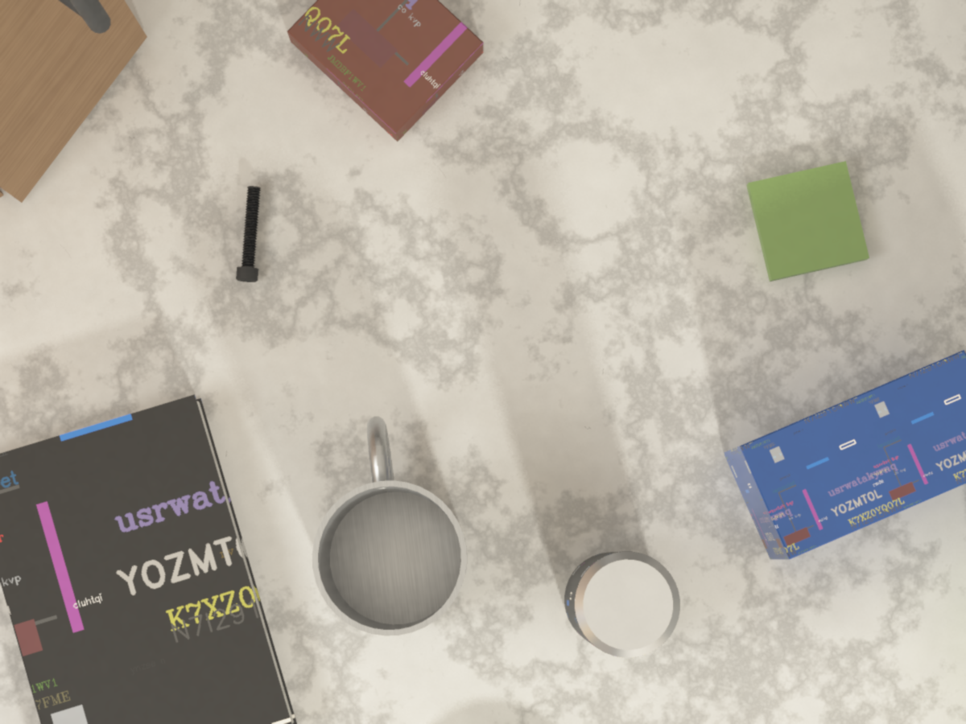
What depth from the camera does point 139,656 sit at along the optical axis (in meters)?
1.198

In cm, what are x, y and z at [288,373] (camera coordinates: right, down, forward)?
(-11.0, 0.7, 124.2)

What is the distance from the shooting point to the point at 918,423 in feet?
3.817

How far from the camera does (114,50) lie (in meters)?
1.216

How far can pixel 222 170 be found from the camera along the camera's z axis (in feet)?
4.107

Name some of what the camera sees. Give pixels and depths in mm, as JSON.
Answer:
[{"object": "bolt", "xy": [249, 238], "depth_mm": 1239}, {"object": "tile", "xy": [807, 221], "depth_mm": 1242}]

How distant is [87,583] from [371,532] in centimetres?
15.9

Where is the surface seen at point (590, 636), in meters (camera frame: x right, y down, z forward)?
(0.054, 0.137, 1.098)

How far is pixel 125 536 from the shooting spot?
47.41 inches

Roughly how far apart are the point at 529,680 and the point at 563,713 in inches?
1.04

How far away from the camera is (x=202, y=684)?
47.13 inches

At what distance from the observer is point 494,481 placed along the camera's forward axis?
4.058 ft

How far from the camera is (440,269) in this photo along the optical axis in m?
1.247

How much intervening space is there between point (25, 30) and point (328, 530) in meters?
0.307

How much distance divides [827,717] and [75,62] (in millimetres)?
546
